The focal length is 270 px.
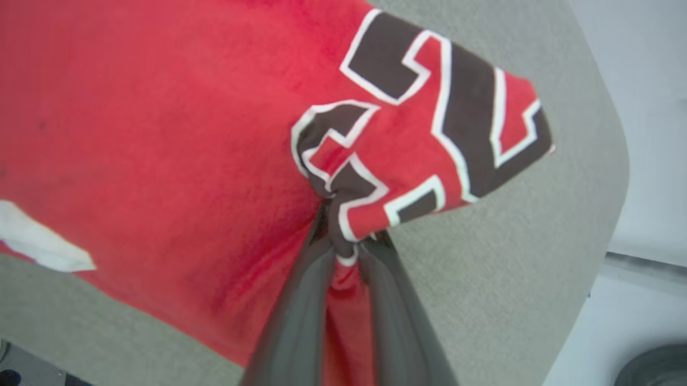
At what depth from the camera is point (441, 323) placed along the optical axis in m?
0.190

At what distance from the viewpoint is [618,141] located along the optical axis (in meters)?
0.327

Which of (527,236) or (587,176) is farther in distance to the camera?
(587,176)

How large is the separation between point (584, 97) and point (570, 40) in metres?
0.062

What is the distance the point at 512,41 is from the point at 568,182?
15.3 centimetres

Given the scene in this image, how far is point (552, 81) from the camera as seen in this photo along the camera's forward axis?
9.23 inches

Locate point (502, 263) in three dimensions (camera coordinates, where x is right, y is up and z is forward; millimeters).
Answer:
(131, -60, 211)

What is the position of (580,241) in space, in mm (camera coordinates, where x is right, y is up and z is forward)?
(262, -57, 278)

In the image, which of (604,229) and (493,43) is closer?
(493,43)

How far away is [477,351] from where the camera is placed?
0.210 meters

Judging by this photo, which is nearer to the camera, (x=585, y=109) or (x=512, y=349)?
(x=512, y=349)

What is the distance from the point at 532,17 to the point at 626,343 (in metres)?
0.836

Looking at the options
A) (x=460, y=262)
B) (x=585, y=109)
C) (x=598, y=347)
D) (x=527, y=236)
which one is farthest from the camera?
(x=598, y=347)

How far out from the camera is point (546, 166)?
233 millimetres

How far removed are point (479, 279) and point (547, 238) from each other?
9.9 centimetres

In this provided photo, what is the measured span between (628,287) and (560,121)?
2.612 feet

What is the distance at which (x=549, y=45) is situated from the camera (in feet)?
0.763

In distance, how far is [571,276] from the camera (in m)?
0.273

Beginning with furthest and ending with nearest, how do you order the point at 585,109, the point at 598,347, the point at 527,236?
1. the point at 598,347
2. the point at 585,109
3. the point at 527,236

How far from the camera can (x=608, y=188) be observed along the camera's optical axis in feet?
1.023

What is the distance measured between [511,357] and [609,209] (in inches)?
9.51

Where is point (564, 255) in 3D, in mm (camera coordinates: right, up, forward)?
(229, -68, 261)

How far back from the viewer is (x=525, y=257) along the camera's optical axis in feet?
0.742
